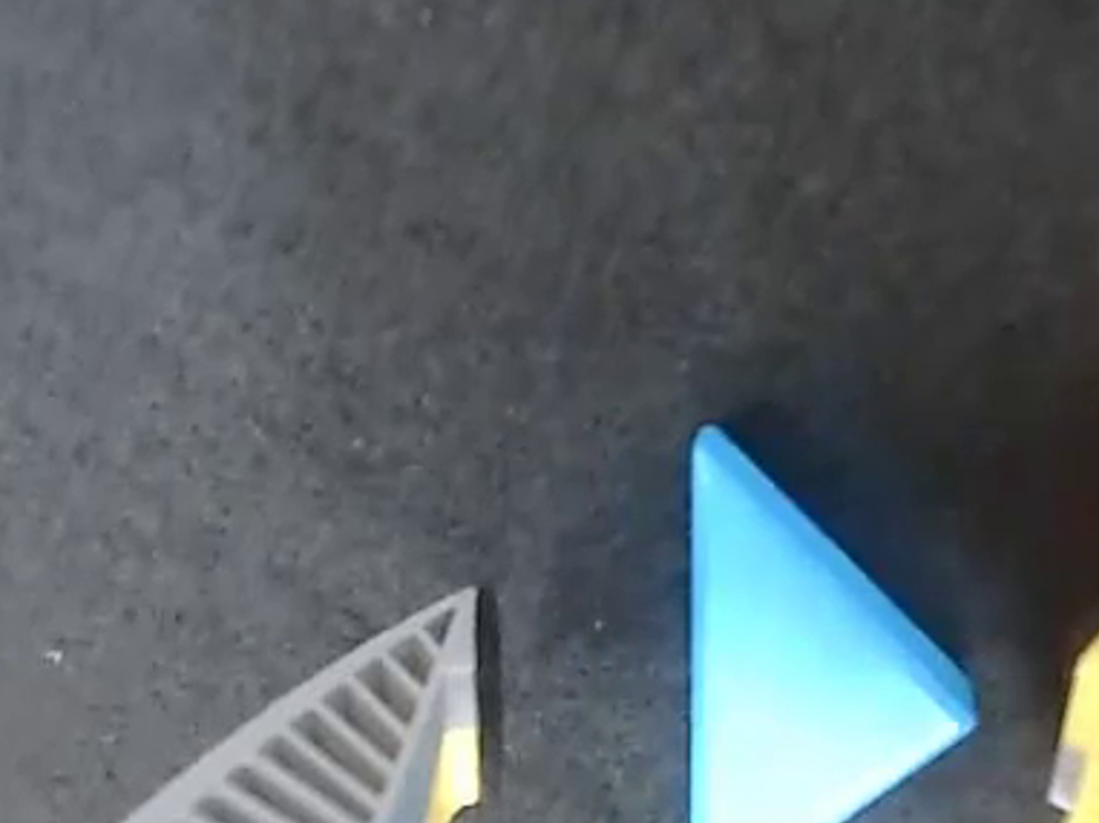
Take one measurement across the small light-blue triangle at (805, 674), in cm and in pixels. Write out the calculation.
Actual span ~ 2.4 cm
Endpoints: (689, 674), (965, 674)
Apparent span = 965 - 689 = 276 px
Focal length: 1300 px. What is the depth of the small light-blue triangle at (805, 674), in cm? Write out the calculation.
Depth = focal length * actual span / apparent span = 1300 * 2.4 / 276 = 11.3 cm
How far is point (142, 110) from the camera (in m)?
0.115
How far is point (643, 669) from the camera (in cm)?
12.2
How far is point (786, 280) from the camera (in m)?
0.106
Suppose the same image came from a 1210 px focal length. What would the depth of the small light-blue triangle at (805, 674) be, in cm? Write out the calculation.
Depth = focal length * actual span / apparent span = 1210 * 2.4 / 276 = 10.5 cm
